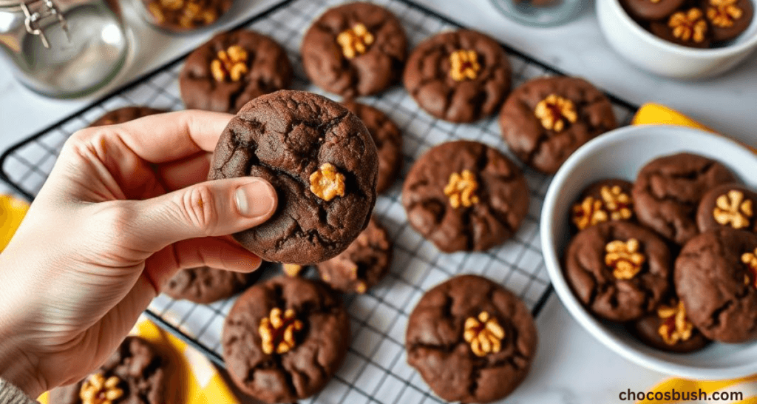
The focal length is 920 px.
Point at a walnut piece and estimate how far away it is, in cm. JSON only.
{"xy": [556, 112], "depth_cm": 52.5}
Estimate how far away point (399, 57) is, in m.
0.560
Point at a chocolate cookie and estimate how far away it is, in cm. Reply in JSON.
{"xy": [302, 174], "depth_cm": 36.5}
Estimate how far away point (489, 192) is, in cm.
51.5
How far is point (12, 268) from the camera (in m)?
0.366
